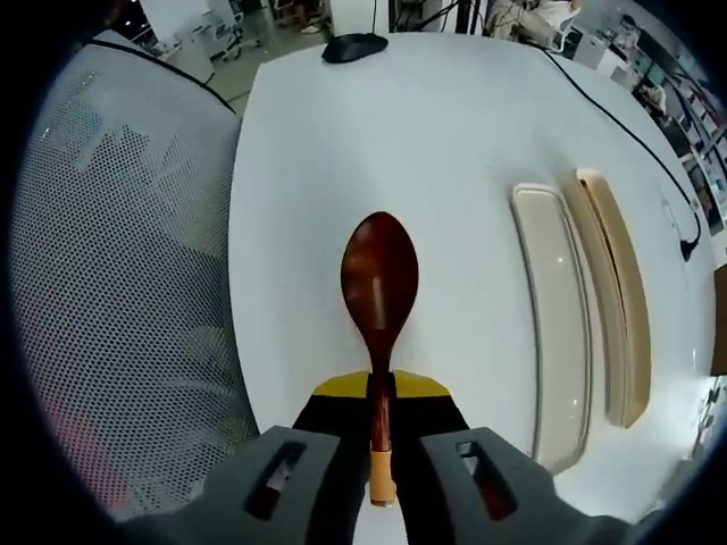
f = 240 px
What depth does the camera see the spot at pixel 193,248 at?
~15.4 cm
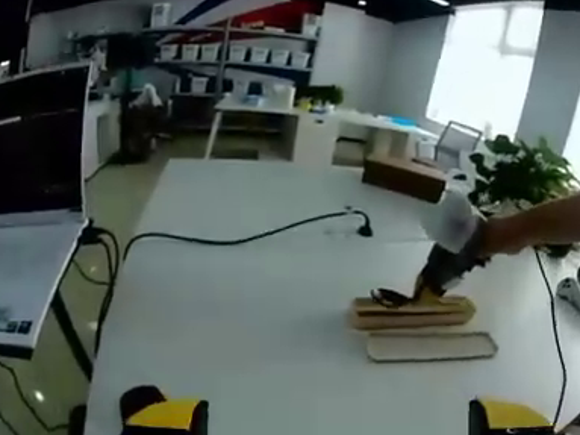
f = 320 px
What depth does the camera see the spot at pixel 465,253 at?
~38.6 cm
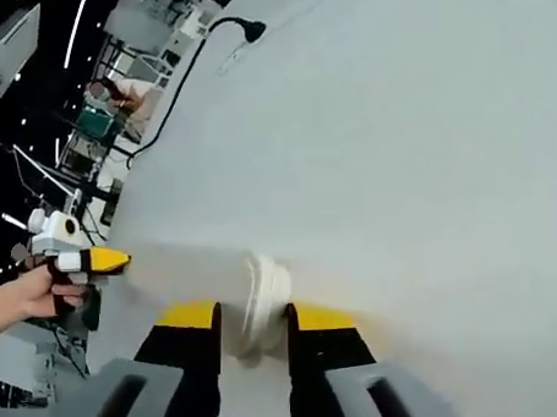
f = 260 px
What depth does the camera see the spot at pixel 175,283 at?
~23.1 cm
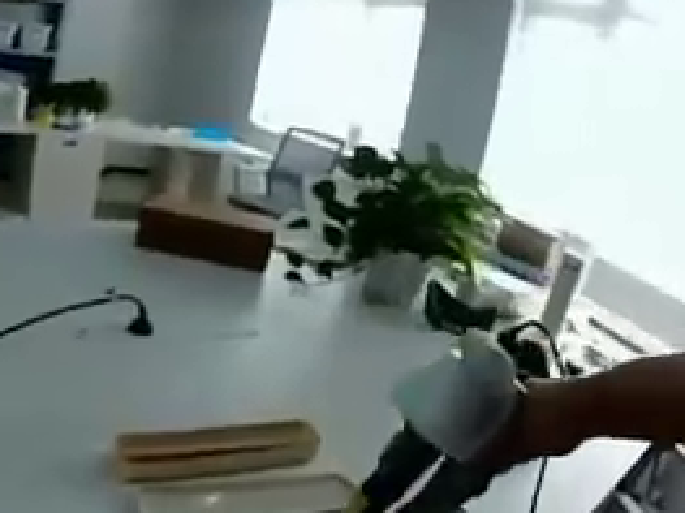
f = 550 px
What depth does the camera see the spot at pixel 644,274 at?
~234.2 cm
